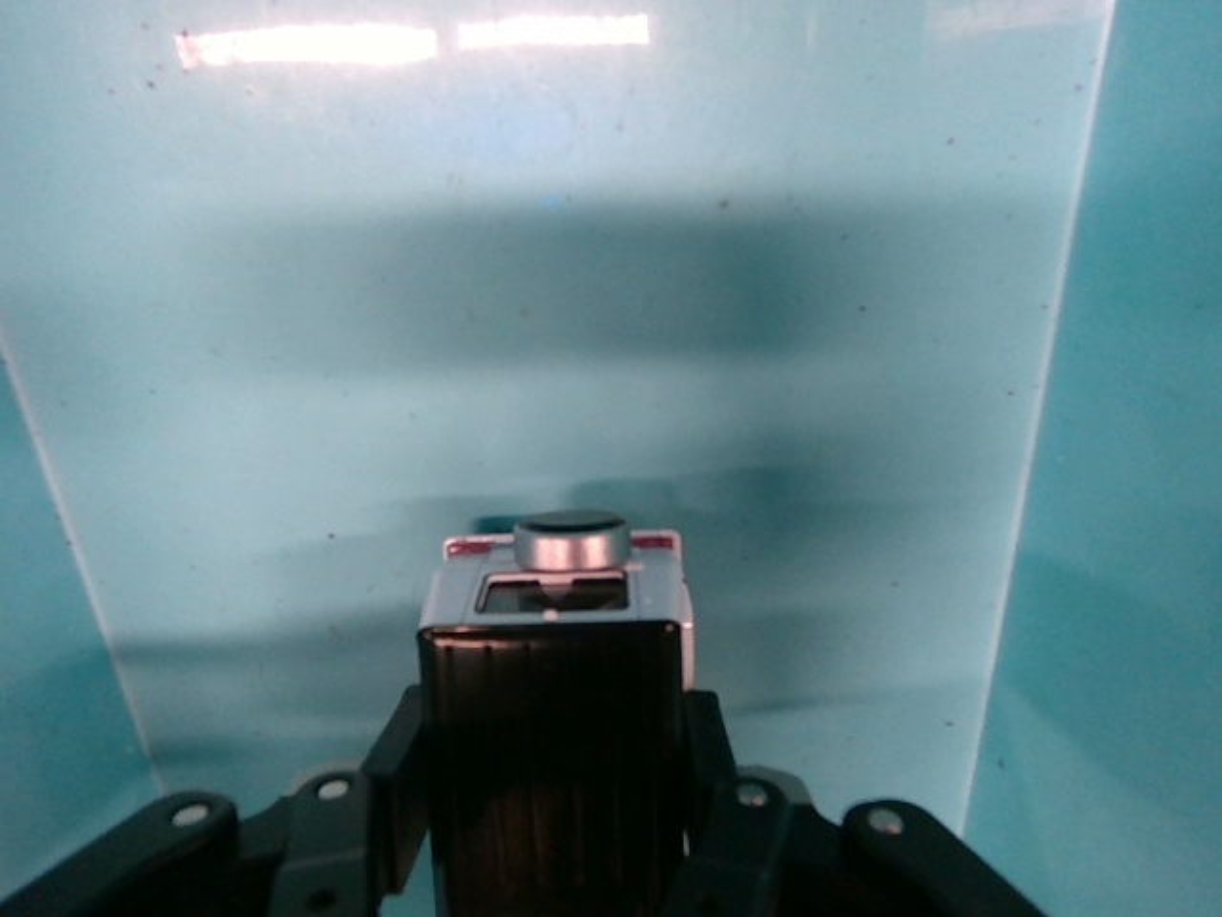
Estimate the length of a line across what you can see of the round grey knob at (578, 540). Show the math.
Physical size ≈ 2.1 cm
Edges: (514, 540), (629, 540)
Size in pixels = 629 − 514 = 115 px
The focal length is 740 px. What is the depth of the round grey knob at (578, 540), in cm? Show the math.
Depth = focal length × physical size ÷ size in pixels = 740 × 2.1 ÷ 115 = 13.5 cm
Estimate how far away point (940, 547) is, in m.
0.178
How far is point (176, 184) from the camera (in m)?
0.137
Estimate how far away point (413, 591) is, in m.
0.173
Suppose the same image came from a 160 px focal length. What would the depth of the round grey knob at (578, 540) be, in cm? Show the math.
Depth = focal length × physical size ÷ size in pixels = 160 × 2.1 ÷ 115 = 2.9 cm
